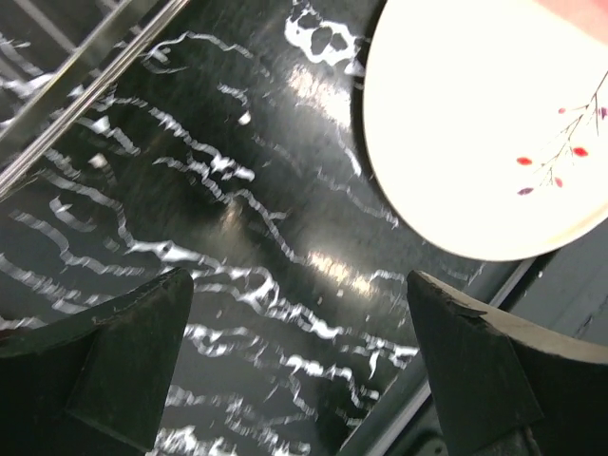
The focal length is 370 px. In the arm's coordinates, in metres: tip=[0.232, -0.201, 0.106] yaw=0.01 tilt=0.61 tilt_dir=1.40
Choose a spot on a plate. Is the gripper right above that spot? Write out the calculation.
Plate: at (486, 92)
Spot straight below the gripper: (284, 222)
Gap right in the image ≈ 0.128 m
Gap up in the image ≈ 0.083 m
Image right, in the arm's axes = (cos(yaw), sin(yaw)) = (cos(0.01), sin(0.01)) = (1.000, 0.010)
Image up, in the arm's axes = (-sin(yaw), cos(yaw)) = (-0.010, 1.000)
Move = gap right · image right + gap up · image up = 0.128 · (1.000, 0.010) + 0.083 · (-0.010, 1.000) = (0.127, 0.084) m
Goal = tip + move = (0.232, -0.201) + (0.127, 0.084) = (0.359, -0.117) m
Distance to move = √(0.127² + 0.084²) = 0.152 m
Lined up (within 0.02 m)? 0.152 ≥ 0.02, so no
